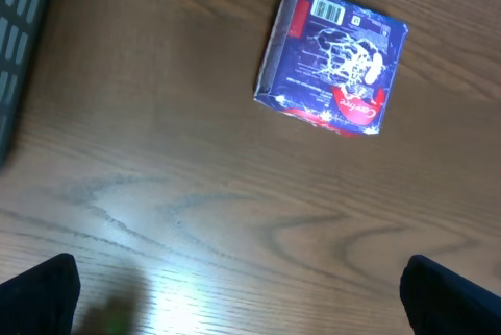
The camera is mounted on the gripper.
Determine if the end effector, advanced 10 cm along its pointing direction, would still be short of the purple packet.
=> Yes
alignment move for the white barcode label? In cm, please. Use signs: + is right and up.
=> [+8.5, +5.4]
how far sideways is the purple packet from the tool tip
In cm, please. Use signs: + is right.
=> +9.1
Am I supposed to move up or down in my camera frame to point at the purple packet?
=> up
